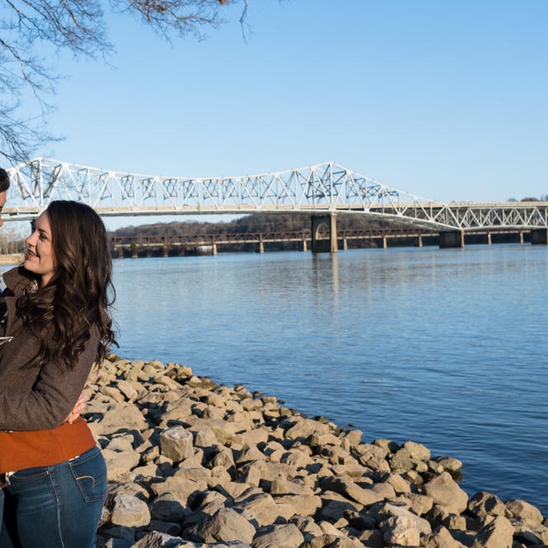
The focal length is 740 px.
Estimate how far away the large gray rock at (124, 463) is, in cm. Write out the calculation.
Opposite edges: (103, 456), (140, 456)
Physical size: about 27.1 cm
Size in the image = 140 - 103 = 37 px
Depth = focal length * physical size / size in the image = 740 * 27.1 / 37 = 542.0 cm
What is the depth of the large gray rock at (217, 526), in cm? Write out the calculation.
Opposite edges: (186, 529), (255, 532)
Physical size: about 37.3 cm
Size in the image = sqrt((255 - 186)^2 + (532 - 529)^2) = 69 px
Depth = focal length * physical size / size in the image = 740 * 37.3 / 69 = 400.0 cm
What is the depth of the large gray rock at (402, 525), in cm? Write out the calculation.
Opposite edges: (379, 525), (430, 525)
Physical size: about 34.2 cm
Size in the image = 430 - 379 = 51 px
Depth = focal length * physical size / size in the image = 740 * 34.2 / 51 = 496.2 cm
